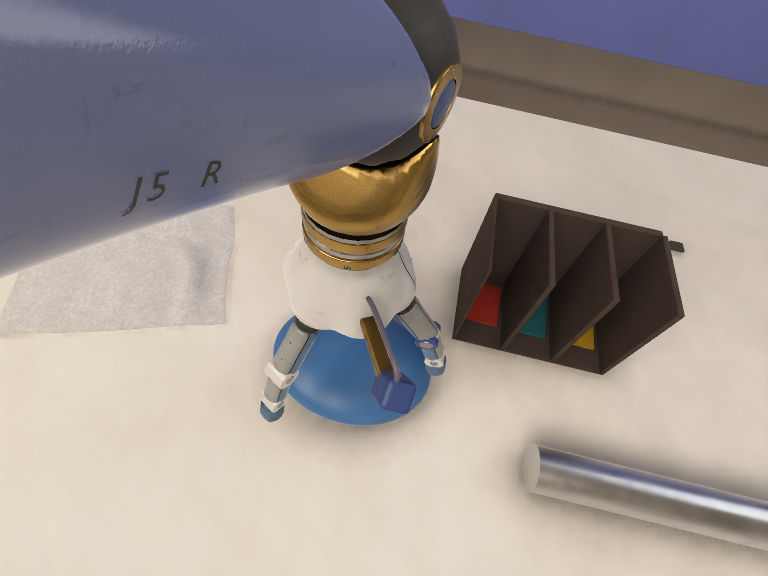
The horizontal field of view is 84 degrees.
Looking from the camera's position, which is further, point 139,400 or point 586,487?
point 139,400

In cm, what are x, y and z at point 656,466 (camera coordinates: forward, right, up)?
(45.6, 28.9, -18.9)

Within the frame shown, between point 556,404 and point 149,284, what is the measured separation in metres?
0.49

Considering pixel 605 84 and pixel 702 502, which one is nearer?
pixel 702 502

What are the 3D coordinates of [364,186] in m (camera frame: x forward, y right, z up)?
(0.191, -0.009, 0.045)

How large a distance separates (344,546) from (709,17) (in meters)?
1.24

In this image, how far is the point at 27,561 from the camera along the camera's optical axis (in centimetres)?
35.5

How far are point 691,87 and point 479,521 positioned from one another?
7.979 feet

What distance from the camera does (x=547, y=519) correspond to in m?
0.42

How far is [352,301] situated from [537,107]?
2.16 meters

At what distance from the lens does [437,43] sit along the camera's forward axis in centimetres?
14.6

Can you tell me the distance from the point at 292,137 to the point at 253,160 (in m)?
0.01

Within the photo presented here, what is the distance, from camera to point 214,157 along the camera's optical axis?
7.8 cm

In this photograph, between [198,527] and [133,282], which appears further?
[133,282]

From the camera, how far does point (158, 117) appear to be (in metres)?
0.06

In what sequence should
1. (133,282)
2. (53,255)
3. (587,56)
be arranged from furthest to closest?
(587,56)
(133,282)
(53,255)

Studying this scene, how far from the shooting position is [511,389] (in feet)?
1.59

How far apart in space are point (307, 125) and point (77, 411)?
1.507 feet

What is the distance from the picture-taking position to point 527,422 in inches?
18.38

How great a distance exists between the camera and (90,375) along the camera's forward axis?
0.44 m

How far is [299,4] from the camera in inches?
3.42

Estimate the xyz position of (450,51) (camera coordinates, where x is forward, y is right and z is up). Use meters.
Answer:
(0.152, 0.024, 0.084)

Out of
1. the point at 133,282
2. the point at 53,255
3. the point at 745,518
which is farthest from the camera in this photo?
the point at 133,282
